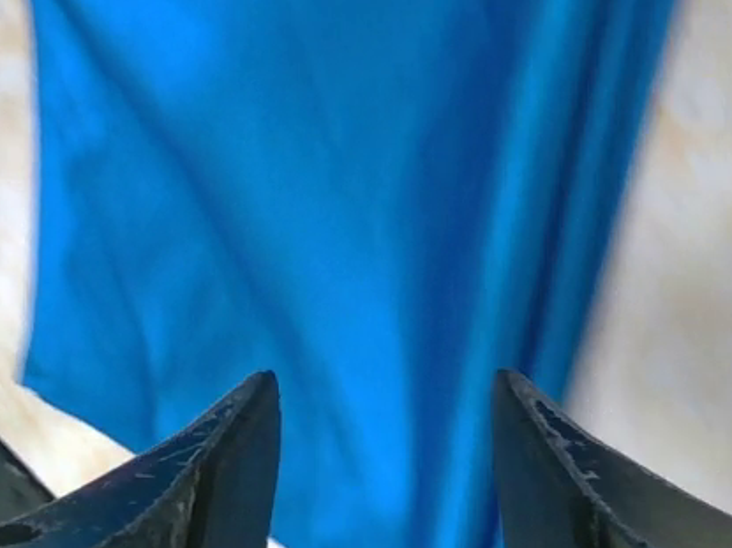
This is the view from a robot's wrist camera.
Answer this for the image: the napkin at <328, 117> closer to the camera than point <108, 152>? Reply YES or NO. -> YES.
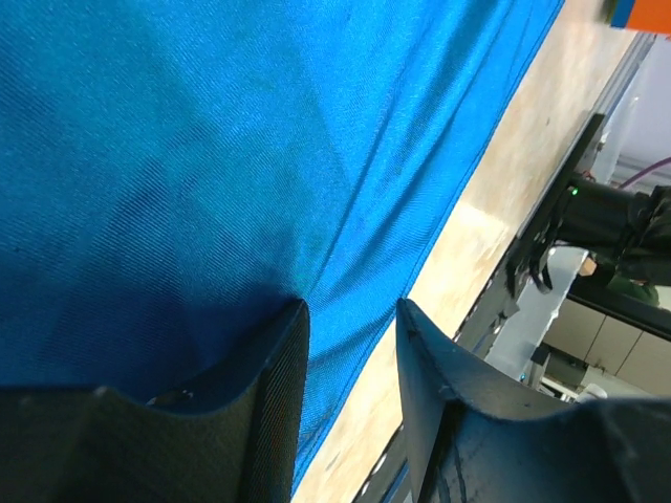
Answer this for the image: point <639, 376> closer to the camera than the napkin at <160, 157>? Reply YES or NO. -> NO.
